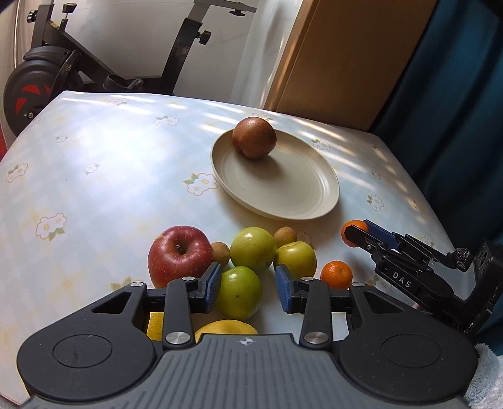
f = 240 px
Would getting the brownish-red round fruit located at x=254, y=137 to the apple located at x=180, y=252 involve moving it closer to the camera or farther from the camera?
Closer.
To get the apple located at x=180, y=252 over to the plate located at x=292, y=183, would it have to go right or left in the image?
Right.
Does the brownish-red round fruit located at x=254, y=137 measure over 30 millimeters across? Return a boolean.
True
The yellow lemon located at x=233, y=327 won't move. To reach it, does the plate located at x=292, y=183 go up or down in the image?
Down.
